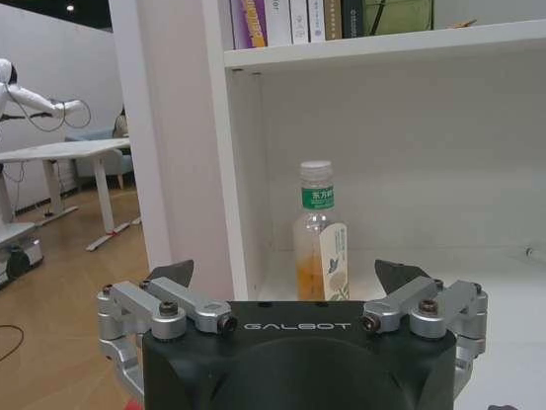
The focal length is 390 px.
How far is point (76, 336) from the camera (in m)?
1.85
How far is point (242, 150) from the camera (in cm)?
51.8
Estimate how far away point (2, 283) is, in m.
2.39
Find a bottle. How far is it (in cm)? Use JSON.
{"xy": [319, 234], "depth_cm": 48.3}
